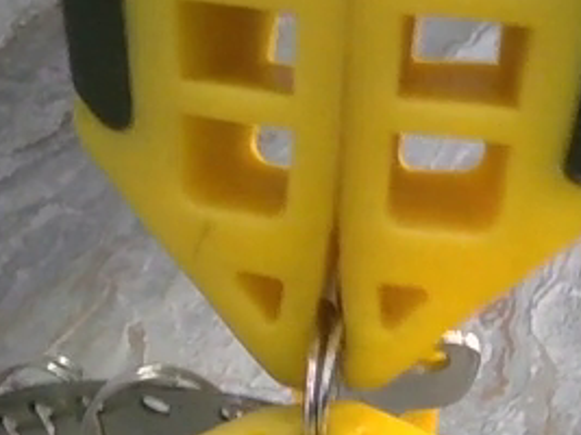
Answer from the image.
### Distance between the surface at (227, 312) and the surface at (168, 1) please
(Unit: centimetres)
3.3 centimeters.

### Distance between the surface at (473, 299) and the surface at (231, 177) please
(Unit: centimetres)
2.6 centimeters.

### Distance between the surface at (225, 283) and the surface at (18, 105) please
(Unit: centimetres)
30.6 centimeters.

